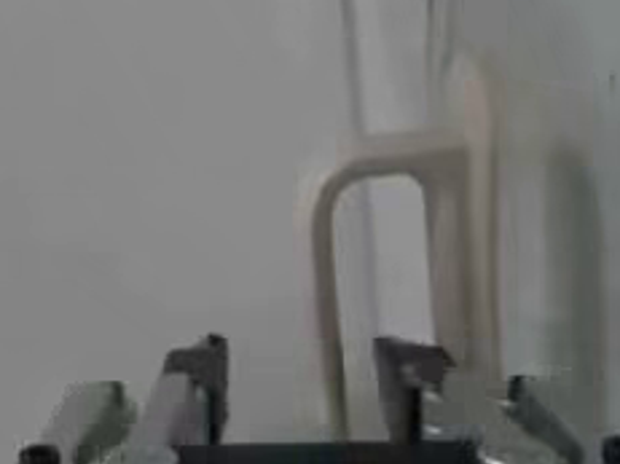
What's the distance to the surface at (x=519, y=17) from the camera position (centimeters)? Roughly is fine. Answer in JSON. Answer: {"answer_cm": 24}
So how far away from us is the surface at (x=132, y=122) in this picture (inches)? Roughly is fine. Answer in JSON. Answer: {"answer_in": 22}
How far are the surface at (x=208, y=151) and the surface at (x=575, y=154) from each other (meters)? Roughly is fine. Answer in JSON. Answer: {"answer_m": 0.37}
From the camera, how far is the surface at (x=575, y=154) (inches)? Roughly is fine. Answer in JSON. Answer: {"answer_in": 9}
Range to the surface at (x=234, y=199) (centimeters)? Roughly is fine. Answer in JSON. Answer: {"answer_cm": 58}
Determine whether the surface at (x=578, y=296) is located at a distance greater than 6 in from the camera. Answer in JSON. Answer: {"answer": true}
